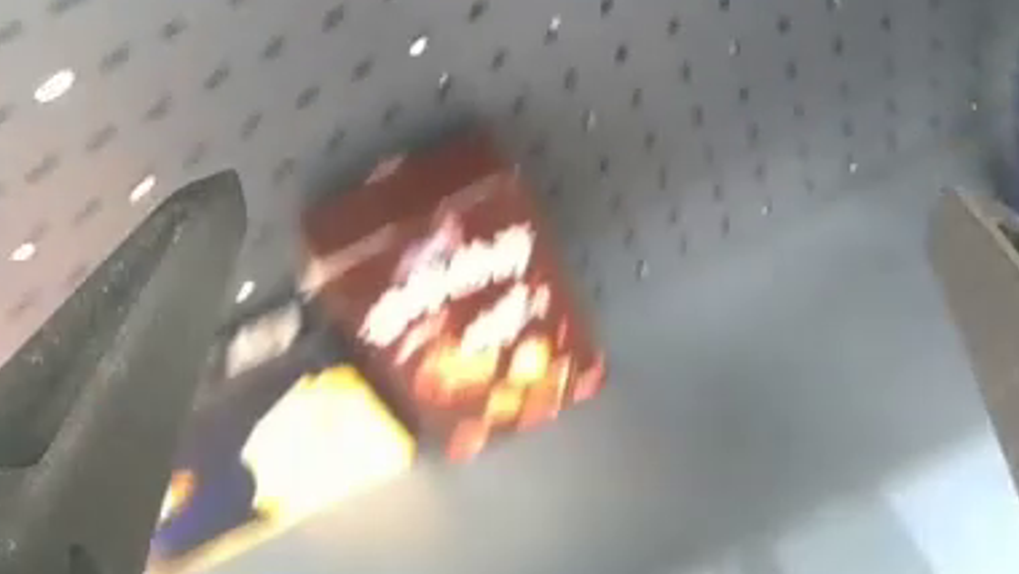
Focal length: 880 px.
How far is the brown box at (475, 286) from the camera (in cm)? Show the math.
Physical size ≈ 9.4 cm
Edge pixels: (354, 348), (553, 248)
Size in the image = sqrt((553 - 354)^2 + (348 - 248)^2) = 223 px
Distance from the camera = focal length * physical size / size in the image = 880 * 9.4 / 223 = 37.1 cm
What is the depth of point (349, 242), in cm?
34.3
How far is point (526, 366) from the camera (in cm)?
41.3
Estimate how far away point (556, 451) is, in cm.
41.7
